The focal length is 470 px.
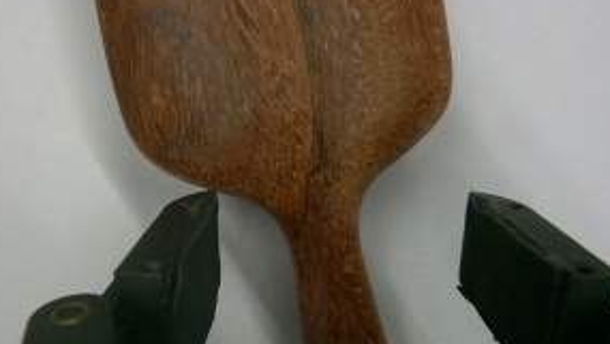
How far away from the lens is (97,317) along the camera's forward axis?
0.061 meters

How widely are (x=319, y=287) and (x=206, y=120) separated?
39mm

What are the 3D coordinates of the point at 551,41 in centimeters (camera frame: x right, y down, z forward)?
(8.2, -4.4, 15.8)

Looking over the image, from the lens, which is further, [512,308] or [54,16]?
[54,16]

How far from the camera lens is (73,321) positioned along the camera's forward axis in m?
0.061

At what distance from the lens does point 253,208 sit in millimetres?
138

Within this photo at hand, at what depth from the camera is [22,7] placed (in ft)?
0.476

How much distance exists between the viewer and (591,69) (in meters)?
0.157

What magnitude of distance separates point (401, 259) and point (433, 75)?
0.062 m

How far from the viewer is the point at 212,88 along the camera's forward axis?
0.089 metres

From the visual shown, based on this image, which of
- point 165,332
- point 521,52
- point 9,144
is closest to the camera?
point 165,332

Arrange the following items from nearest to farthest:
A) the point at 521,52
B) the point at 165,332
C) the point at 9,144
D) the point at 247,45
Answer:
the point at 165,332 → the point at 247,45 → the point at 9,144 → the point at 521,52

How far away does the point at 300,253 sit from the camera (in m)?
0.092

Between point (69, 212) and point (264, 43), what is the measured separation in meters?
0.083

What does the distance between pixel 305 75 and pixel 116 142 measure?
2.96 inches

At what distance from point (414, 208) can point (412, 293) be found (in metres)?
0.026

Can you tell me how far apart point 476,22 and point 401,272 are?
0.285 feet

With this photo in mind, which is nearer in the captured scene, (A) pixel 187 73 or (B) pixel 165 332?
(B) pixel 165 332

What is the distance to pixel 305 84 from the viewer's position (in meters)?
0.089

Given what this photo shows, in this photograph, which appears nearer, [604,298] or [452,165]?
[604,298]

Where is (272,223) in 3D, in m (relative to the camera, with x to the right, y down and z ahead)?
(-0.009, 0.015, 0.137)

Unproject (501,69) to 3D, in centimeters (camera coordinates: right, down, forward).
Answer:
(6.4, -3.3, 15.4)

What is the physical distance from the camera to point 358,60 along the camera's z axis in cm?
9.1
